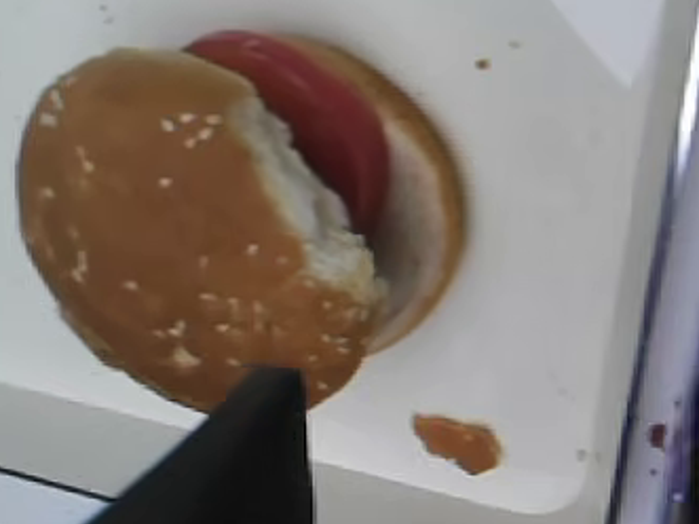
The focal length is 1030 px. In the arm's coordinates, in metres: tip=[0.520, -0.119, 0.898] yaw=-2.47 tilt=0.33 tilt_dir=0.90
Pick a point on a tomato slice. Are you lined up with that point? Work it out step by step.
Tomato slice: pixel (296, 104)
Going straight down, the gripper lands at: (675, 85)
Gap right in the picture ≈ -0.077 m
Gap up in the picture ≈ -0.004 m
Picture right, in the arm's axes = (cos(yaw), sin(yaw)) = (cos(-2.47), sin(-2.47)) = (-0.783, -0.622)
Picture up, in the arm's axes = (-sin(yaw), cos(yaw)) = (0.622, -0.783)
Move = gap right × picture right + gap up × picture up = -0.077 × (-0.783, -0.622) + (-0.004) × (0.622, -0.783) = (0.058, 0.051) m
New position = tip + move = (0.520, -0.119) + (0.058, 0.051) = (0.578, -0.068) m
Distance to move = √(0.058² + 0.051²) = 0.077 m
Lined up (within 0.02 m)? 0.077 ≥ 0.02, so no
